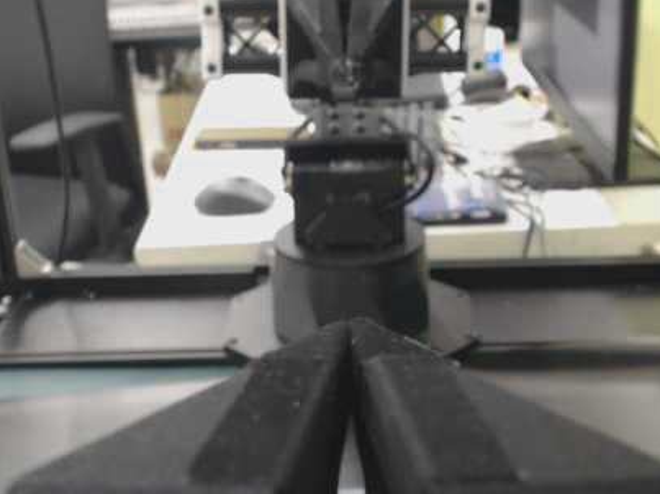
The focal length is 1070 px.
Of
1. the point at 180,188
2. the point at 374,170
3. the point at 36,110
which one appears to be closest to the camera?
the point at 374,170

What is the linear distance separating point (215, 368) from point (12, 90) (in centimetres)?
131.5

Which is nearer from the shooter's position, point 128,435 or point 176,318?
point 128,435

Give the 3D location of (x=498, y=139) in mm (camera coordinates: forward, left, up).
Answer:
(1347, -212, 134)

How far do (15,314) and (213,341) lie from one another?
0.176m

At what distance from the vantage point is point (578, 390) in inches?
28.61

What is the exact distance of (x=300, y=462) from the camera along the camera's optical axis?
0.328 ft

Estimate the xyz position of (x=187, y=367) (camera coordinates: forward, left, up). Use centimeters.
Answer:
(77.7, 10.4, -8.8)

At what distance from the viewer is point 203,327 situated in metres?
0.840

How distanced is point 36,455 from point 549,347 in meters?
0.368

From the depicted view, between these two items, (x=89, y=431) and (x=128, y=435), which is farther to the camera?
(x=89, y=431)

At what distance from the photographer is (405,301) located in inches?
28.55

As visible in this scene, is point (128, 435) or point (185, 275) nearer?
point (128, 435)

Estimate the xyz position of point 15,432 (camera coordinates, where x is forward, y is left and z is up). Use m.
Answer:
(0.696, 0.207, -0.122)

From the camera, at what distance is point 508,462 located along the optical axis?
90mm

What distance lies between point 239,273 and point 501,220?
13.14 inches

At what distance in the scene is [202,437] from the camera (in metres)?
0.098

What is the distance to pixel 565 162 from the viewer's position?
1.262 meters

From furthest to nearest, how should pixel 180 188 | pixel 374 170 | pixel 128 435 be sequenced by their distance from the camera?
pixel 180 188, pixel 374 170, pixel 128 435

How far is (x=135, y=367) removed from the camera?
2.543ft

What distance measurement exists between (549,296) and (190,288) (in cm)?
29.9

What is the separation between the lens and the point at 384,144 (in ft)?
2.229

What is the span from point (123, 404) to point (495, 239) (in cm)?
48.8
